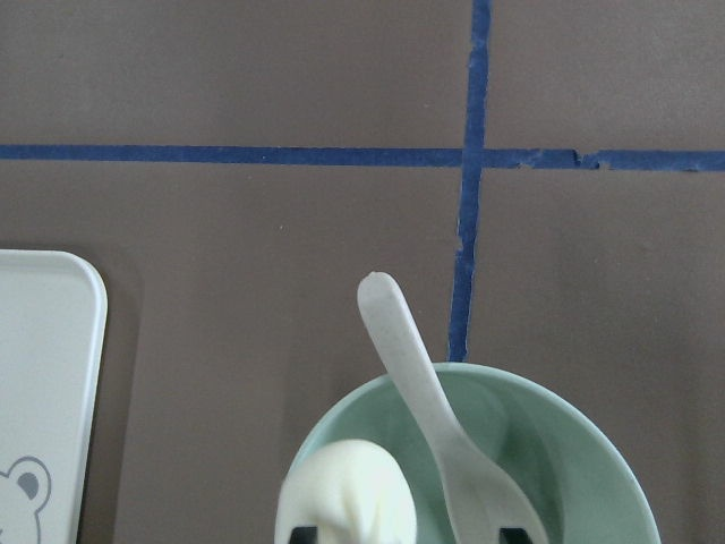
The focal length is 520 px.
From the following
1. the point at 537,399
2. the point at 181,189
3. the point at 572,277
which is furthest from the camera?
the point at 181,189

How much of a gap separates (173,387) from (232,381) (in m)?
0.04

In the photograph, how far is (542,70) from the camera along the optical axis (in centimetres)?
26.1

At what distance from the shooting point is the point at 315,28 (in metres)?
0.29

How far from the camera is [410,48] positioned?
279 mm

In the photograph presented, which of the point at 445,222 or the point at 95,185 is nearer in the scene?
the point at 445,222

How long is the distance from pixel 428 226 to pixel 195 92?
0.532 ft

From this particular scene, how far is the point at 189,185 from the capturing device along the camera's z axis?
11.84 inches

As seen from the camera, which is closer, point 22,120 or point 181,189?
point 181,189

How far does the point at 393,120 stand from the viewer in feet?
0.91

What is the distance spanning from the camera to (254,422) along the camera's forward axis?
271mm

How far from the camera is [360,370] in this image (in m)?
0.26

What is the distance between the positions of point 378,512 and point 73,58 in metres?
0.33

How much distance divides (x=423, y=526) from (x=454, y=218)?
144 millimetres

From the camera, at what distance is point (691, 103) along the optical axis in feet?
0.79

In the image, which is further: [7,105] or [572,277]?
[7,105]

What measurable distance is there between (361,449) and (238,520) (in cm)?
10.7

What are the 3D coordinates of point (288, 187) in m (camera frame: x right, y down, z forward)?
(-0.041, -0.045, 0.285)

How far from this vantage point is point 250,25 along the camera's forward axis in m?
0.31

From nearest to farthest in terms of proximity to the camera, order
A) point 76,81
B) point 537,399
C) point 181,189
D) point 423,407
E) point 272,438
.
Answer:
1. point 537,399
2. point 423,407
3. point 272,438
4. point 181,189
5. point 76,81

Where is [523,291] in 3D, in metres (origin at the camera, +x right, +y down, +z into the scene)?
(0.076, 0.010, 0.248)

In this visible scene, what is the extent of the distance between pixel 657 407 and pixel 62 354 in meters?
0.31

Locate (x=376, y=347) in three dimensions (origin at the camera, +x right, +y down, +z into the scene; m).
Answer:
(0.006, 0.035, 0.236)
